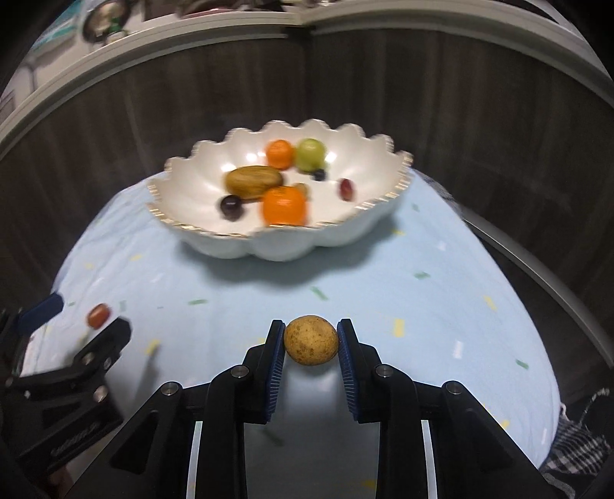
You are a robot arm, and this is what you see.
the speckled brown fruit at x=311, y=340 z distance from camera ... 103 millimeters
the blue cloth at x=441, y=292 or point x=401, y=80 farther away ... point x=401, y=80
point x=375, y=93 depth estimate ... 377 millimeters
